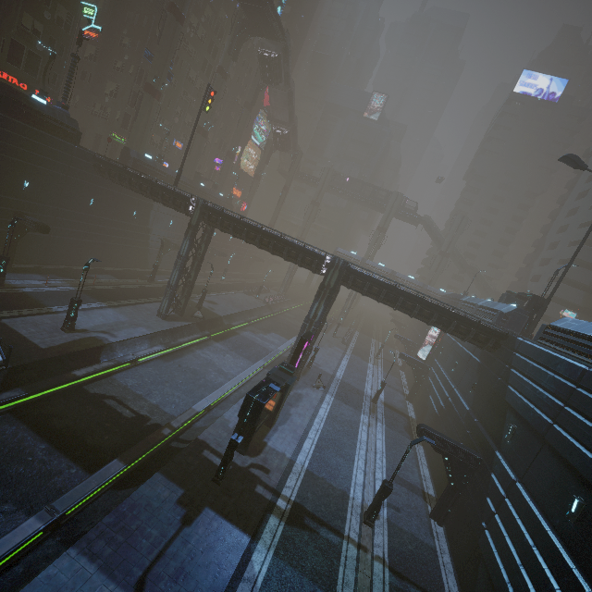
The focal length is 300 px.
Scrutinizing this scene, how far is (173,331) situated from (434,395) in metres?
25.8

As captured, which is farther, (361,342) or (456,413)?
(361,342)

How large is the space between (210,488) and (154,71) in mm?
43856

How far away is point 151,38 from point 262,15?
15.2 m

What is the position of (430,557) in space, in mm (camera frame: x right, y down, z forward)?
(6888, 13373, 15148)

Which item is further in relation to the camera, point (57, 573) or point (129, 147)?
point (129, 147)

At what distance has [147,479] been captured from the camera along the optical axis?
13.3 metres

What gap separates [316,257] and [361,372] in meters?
20.3

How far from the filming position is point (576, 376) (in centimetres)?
1300

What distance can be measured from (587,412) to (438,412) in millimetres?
15228

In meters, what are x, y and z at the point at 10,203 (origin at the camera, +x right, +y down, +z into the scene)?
(-23.85, -7.77, 24.73)

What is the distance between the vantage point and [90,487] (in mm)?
12016

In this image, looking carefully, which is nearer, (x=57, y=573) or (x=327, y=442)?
(x=57, y=573)

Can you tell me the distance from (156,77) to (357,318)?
6102cm

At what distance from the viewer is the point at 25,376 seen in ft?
53.3

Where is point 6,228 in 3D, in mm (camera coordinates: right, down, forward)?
(-24890, -5756, 25406)

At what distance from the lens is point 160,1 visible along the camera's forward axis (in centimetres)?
3791

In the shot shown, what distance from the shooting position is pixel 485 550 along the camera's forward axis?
13.4 m

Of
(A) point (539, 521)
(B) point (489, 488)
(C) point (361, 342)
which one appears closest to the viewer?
(A) point (539, 521)

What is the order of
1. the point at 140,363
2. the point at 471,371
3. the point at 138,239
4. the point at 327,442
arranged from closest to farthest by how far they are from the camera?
the point at 327,442 < the point at 140,363 < the point at 471,371 < the point at 138,239

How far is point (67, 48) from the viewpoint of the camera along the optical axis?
32.8 metres

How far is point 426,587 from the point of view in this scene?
1347cm

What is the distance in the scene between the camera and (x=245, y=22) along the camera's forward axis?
1688 inches
